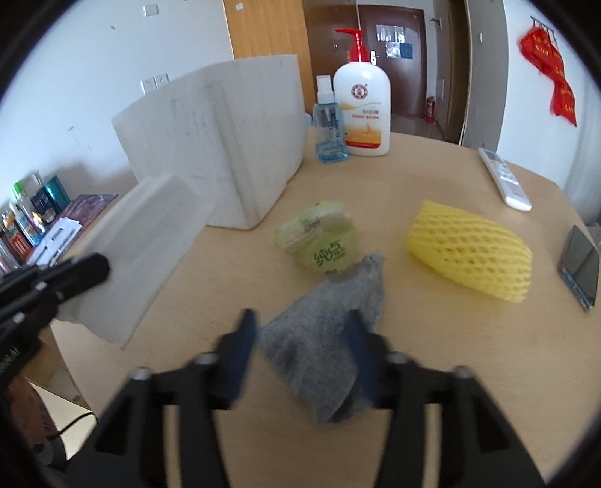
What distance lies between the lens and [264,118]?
0.623ft

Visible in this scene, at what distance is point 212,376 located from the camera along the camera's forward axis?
69 mm

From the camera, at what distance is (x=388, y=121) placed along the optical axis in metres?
0.27

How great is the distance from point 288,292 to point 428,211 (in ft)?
0.43

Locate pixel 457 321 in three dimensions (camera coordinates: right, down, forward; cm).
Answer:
(11.3, 4.8, 13.4)

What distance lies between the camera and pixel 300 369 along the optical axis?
12.1 cm

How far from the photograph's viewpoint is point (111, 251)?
0.10m

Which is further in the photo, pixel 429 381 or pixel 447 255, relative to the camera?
pixel 447 255

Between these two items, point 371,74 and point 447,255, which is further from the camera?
point 371,74

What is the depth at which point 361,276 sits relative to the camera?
15.0 cm

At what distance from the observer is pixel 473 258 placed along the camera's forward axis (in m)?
0.13

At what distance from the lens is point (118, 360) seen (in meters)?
0.14

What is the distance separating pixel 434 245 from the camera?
15.1cm

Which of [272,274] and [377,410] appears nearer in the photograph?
[377,410]

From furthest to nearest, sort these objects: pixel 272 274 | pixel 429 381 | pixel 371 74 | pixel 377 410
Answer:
pixel 371 74
pixel 272 274
pixel 377 410
pixel 429 381

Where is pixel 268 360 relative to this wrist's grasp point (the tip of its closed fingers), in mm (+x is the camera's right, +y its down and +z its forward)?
(-22, 32, 8)

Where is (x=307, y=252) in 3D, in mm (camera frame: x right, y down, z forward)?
(4, -2, 153)

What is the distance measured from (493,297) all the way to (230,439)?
0.717 ft

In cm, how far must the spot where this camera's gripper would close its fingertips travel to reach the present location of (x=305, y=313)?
0.9

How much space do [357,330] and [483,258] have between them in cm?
11.3

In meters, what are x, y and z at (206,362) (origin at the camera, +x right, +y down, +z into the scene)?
(-0.034, 0.038, 0.071)

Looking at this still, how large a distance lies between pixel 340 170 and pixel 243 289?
205 millimetres

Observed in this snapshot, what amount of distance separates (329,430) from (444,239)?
14.9cm

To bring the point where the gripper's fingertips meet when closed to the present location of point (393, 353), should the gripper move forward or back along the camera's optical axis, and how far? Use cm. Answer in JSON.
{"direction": "back", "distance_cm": 5.0}

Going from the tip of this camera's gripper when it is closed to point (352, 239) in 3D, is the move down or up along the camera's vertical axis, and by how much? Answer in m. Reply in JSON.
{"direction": "up", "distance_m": 0.048}

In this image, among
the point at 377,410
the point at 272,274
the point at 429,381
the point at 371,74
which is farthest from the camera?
the point at 371,74

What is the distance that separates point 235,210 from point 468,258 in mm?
202
